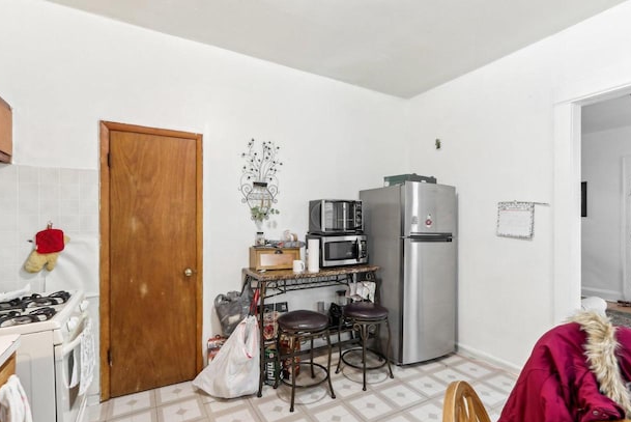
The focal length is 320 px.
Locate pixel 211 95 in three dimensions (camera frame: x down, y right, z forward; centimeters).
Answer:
(-100, -90, 279)

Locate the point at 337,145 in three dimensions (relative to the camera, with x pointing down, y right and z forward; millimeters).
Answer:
(-703, 234, 3430)

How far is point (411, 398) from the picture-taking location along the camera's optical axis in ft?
7.81

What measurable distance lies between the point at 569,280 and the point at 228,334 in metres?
2.72

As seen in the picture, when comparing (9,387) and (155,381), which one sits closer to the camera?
(9,387)

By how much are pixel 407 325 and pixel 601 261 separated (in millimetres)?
4500

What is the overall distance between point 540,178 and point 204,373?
313 centimetres

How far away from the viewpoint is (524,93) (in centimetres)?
276

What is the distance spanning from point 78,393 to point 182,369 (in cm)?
87

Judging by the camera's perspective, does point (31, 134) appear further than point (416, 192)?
No

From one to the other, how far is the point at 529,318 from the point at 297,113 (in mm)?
2790

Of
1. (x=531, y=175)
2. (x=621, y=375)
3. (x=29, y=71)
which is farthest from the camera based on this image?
(x=531, y=175)

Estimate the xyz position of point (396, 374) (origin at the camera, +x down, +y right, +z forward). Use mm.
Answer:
(1425, 704, 2755)

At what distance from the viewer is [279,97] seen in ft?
10.2

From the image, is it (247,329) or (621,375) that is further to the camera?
(247,329)

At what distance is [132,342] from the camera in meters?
2.45

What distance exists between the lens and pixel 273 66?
3076 millimetres

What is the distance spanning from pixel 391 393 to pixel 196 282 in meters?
1.80

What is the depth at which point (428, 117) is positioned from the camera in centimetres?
366

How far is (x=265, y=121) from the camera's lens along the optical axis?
3.02m

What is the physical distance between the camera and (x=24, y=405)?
1.22 m

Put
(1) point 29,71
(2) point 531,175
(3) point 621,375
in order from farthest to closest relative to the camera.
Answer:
1. (2) point 531,175
2. (1) point 29,71
3. (3) point 621,375

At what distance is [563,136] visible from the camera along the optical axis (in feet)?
8.09
